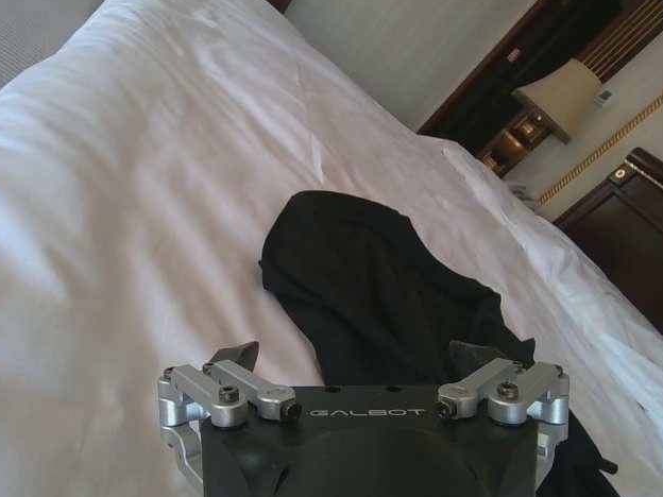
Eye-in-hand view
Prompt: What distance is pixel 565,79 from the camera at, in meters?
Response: About 2.225 meters.

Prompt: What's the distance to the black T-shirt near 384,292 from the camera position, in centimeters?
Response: About 37.8 centimeters.

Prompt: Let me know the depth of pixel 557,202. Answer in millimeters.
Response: About 2363 millimeters.

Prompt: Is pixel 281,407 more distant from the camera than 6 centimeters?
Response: Yes.

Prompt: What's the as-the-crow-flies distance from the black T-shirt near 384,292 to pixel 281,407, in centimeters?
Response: About 26.5 centimeters.

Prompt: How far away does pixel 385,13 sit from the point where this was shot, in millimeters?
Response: About 3105 millimeters.

